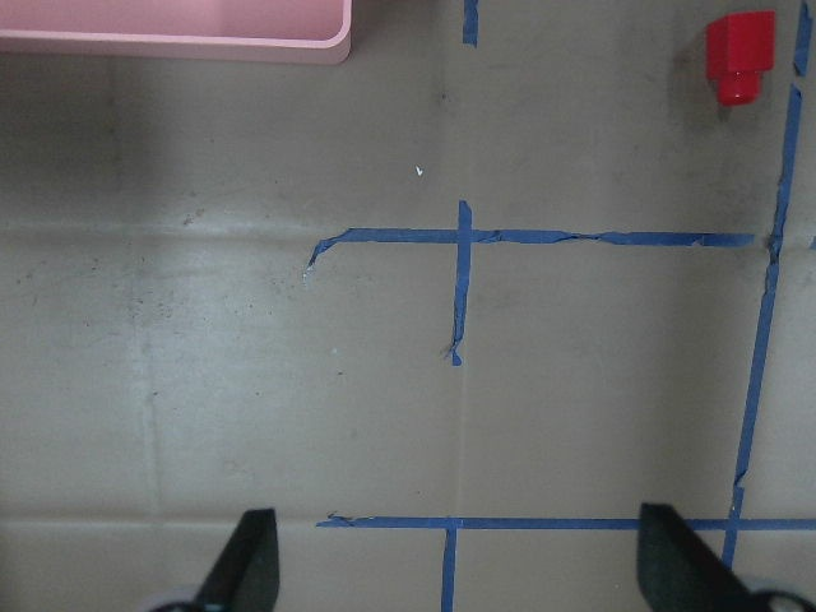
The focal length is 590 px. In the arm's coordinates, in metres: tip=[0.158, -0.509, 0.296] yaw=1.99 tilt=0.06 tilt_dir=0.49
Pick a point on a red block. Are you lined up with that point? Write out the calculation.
Red block: at (741, 37)
Spot straight below the gripper: (425, 322)
Offset right in the image ≈ 0.212 m
Offset up in the image ≈ 0.196 m
Image right, in the arm's axes = (cos(yaw), sin(yaw)) = (cos(1.99), sin(1.99)) = (-0.407, 0.913)
Image up, in the arm's axes = (-sin(yaw), cos(yaw)) = (-0.913, -0.407)
Move = offset right × image right + offset up × image up = 0.212 × (-0.407, 0.913) + 0.196 × (-0.913, -0.407) = (-0.265, 0.114) m
New position = tip + move = (0.158, -0.509) + (-0.265, 0.114) = (-0.107, -0.395) m
Distance to move = √((-0.265)² + 0.114²) = 0.288 m
Lined up (within 0.02 m)? 0.288 ≥ 0.02, so no
